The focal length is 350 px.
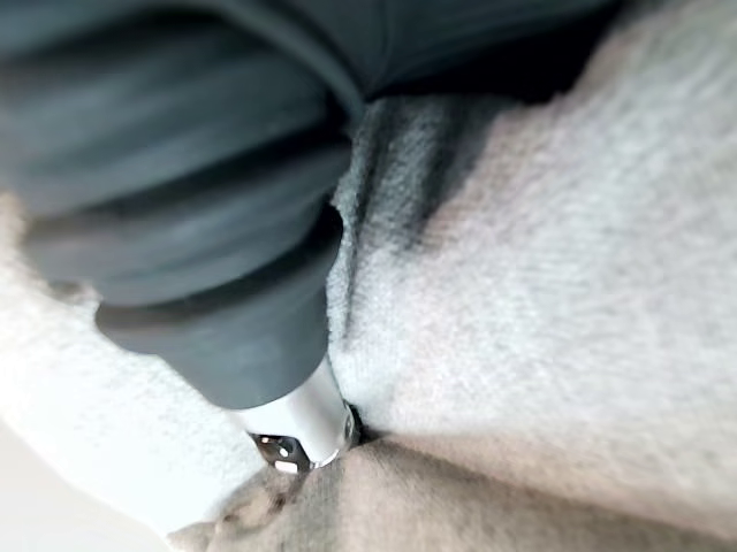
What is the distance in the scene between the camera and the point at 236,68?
36 mm

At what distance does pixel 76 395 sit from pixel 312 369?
5.8 cm

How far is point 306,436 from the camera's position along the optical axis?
0.09m

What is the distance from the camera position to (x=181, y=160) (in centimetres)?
3.9

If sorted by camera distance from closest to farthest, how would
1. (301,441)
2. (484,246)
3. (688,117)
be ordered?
(688,117) < (484,246) < (301,441)

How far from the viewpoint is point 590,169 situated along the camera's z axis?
0.148ft

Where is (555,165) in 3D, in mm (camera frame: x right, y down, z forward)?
(27, -17, 48)

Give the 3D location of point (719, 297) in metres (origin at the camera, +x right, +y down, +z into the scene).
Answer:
(0.039, 0.001, 0.037)

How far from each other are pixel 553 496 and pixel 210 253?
0.07m

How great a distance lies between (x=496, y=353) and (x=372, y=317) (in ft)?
0.09

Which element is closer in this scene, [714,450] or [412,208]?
[714,450]

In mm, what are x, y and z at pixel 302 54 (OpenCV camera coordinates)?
(-6, -26, 38)

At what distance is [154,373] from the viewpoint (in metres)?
0.09

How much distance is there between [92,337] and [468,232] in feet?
0.28

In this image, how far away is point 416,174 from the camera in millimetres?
64

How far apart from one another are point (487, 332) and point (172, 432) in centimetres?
8.6

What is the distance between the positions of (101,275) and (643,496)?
0.258ft

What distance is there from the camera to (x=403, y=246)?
0.223 feet

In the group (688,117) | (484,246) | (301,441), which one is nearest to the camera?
(688,117)

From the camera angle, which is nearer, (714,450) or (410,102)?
(714,450)

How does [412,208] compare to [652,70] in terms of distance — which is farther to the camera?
[412,208]

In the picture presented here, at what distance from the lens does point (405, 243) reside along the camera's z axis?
68 millimetres

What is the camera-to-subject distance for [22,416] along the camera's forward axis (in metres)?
0.08
